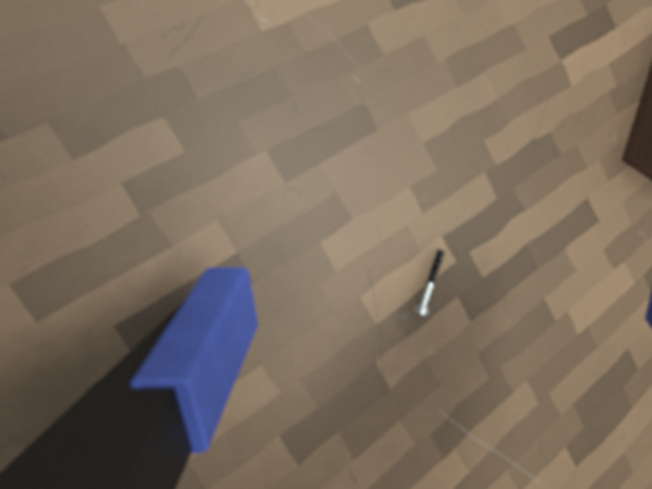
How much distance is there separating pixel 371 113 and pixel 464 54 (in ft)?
0.14

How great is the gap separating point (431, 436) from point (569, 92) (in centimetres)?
13.4

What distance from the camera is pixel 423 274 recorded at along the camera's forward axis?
0.16 m

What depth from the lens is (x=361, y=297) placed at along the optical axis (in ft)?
0.49

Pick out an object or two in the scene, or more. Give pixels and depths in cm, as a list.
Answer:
- bolt (429, 284): 15.3 cm

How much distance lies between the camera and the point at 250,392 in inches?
5.63

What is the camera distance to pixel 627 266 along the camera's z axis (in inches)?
7.10

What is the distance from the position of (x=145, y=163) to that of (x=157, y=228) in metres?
0.02

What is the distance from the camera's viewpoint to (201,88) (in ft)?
0.45

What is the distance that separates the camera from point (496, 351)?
16.5cm

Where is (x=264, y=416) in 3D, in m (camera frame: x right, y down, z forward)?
(-0.016, 0.048, 0.144)

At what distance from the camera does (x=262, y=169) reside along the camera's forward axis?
5.57 inches

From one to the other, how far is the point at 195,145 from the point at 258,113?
20mm

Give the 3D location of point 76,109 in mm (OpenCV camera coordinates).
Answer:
(-62, -34, 129)

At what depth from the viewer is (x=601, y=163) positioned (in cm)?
17.6
